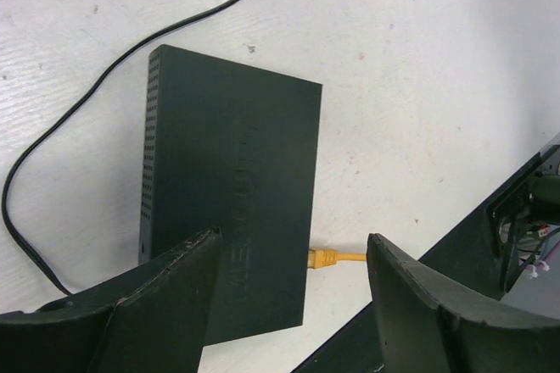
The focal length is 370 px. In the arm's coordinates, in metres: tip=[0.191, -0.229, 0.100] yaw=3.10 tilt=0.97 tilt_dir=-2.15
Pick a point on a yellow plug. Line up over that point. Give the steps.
Yellow plug: at (323, 258)
Where the gripper would land: (224, 217)
Gap right in the picture ≈ 0.079 m
Gap up in the picture ≈ -0.037 m
Picture right, in the arm's axes = (cos(yaw), sin(yaw)) = (cos(3.10), sin(3.10)) = (-0.999, 0.042)
Picture up, in the arm's axes = (-sin(yaw), cos(yaw)) = (-0.042, -0.999)
Move = gap right * picture right + gap up * picture up = 0.079 * (-0.999, 0.042) + (-0.037) * (-0.042, -0.999) = (-0.077, 0.040) m
New position = tip + move = (0.191, -0.229) + (-0.077, 0.040) = (0.114, -0.189) m
Length of the move = sqrt((-0.077)^2 + 0.040^2) = 0.087 m
Lined up before moving (within 0.02 m)? 0.087 >= 0.02, so no
